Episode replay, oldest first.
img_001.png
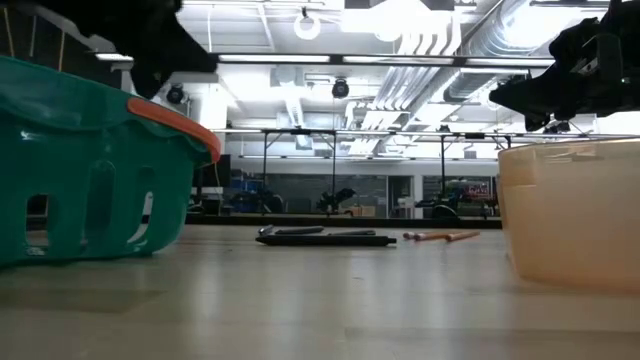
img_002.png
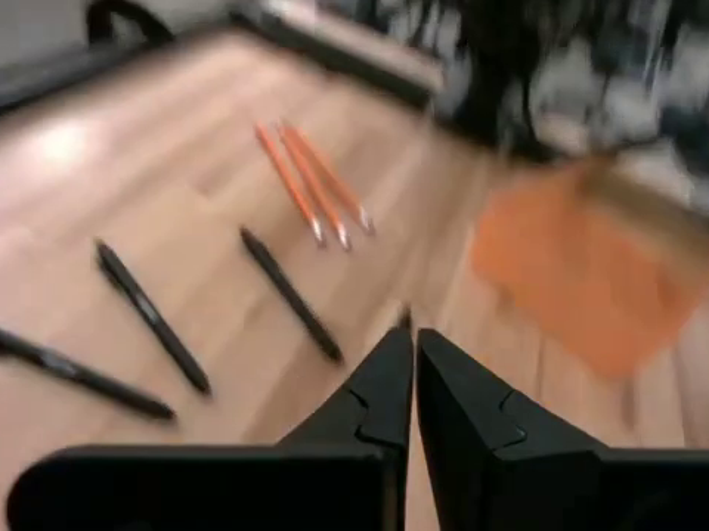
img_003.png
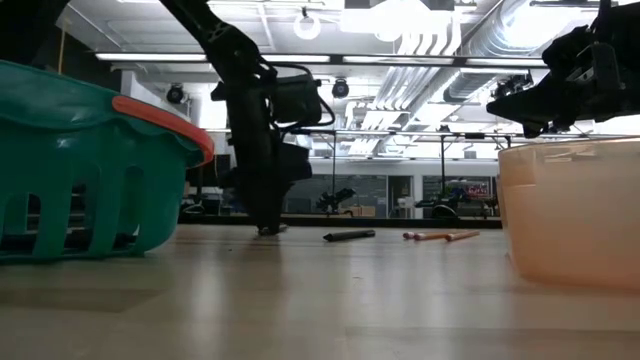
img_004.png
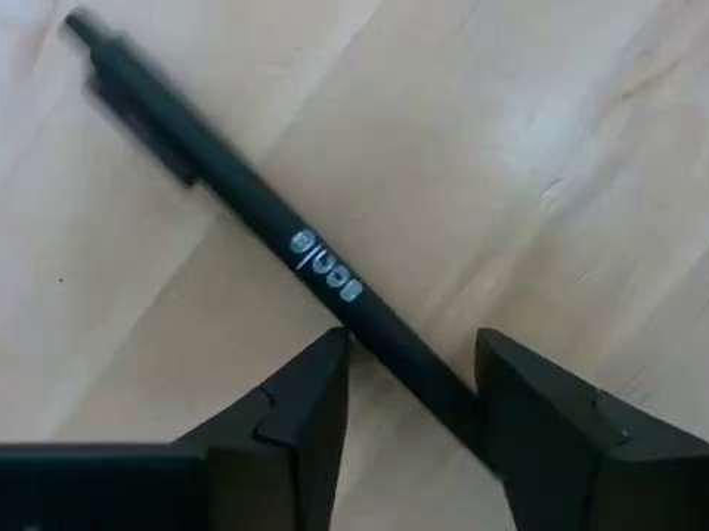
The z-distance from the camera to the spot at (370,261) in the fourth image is 10.9 centimeters.
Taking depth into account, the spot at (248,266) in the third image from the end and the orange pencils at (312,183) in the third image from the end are 13.4 centimeters apart.
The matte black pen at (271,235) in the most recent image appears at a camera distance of 10.0 centimeters.
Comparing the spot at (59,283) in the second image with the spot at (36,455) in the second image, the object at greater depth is the spot at (59,283) in the second image.
